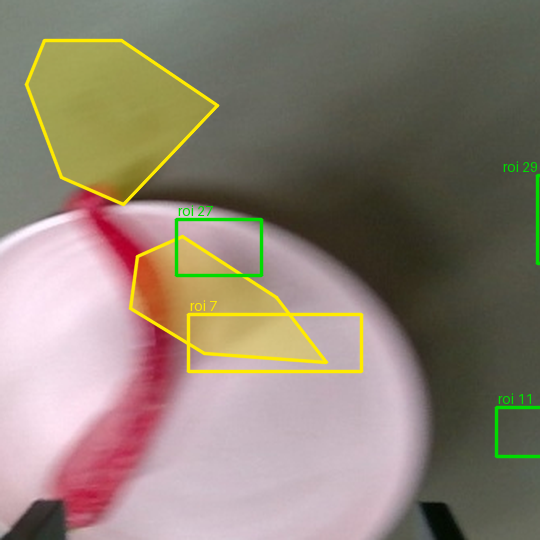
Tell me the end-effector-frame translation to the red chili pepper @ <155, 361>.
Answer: 1.7 inches left, 0.8 inches up and 4.1 inches forward in the gripper frame.
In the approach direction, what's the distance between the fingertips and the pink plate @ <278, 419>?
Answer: About 4.4 inches along the axis.
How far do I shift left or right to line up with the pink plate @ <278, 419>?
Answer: My estimate is 0.3 inches right.
